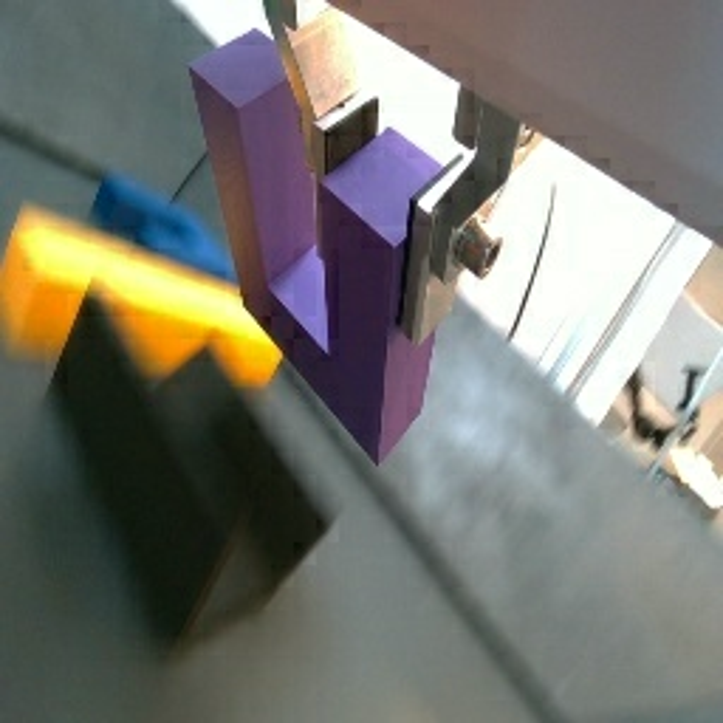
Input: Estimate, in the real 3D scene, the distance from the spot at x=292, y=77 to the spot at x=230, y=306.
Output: 9.0 inches
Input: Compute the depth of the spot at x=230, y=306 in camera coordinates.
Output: 13.2 inches
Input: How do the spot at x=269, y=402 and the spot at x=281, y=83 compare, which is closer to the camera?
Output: the spot at x=281, y=83
